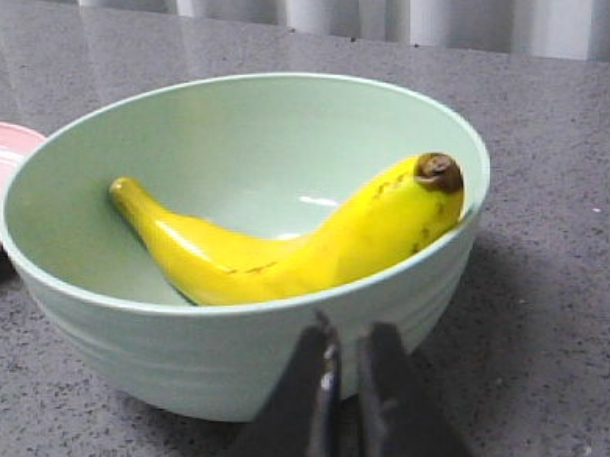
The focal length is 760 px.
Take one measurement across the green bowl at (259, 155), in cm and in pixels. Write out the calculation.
Physical span ≈ 16.7 cm
Edges: (31, 296), (488, 185)
Span in pixels = sqrt((488 - 31)^2 + (296 - 185)^2) = 470 px
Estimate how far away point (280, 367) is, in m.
0.252
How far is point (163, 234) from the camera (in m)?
0.359
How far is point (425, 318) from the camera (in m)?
0.279
